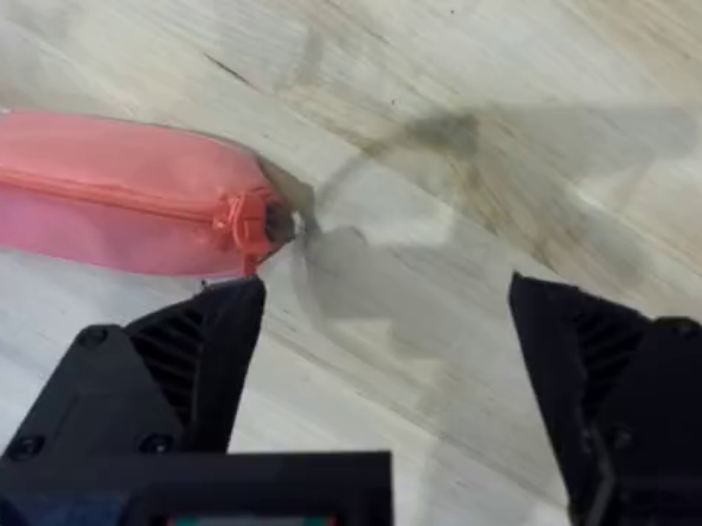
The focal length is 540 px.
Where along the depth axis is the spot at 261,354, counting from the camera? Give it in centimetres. Around 36.5 centimetres.
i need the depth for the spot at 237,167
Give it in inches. Roughly 11.6 inches from the viewpoint.
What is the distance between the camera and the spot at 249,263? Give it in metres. That's 0.281 metres.
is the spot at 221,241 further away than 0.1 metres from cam yes
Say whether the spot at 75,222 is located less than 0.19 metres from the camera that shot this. no
